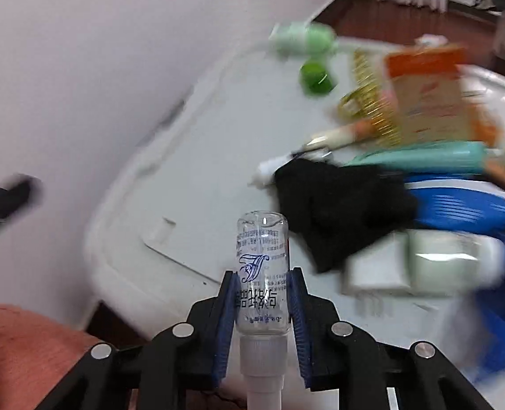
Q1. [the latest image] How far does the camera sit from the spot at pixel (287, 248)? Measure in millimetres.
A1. About 124mm.

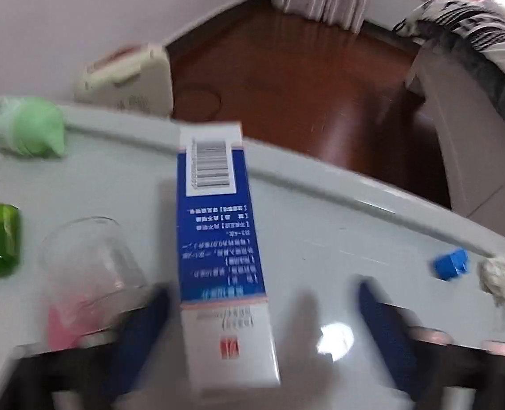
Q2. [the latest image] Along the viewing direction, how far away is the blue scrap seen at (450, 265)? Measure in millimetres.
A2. I'd say 146mm.

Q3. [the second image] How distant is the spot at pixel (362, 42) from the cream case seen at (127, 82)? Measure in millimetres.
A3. I get 1427mm.

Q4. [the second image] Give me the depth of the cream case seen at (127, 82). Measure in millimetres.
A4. About 506mm.

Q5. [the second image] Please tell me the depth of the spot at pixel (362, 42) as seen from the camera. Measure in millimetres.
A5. 1327mm, roughly.

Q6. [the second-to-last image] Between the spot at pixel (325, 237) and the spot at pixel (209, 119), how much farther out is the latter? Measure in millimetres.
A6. Depth difference is 144mm.

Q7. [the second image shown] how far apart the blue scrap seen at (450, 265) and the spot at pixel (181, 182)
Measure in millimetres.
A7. I get 174mm.

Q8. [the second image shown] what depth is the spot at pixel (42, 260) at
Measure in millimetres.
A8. It's roughly 133mm from the lens.

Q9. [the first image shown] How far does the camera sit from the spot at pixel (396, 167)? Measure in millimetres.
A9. 191mm, roughly.

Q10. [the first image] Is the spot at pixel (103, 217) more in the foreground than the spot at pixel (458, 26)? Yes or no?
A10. yes

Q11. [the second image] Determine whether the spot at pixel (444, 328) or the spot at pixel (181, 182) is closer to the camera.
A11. Closer: the spot at pixel (181, 182)

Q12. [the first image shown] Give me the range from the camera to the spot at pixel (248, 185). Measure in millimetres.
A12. Roughly 245mm from the viewpoint.

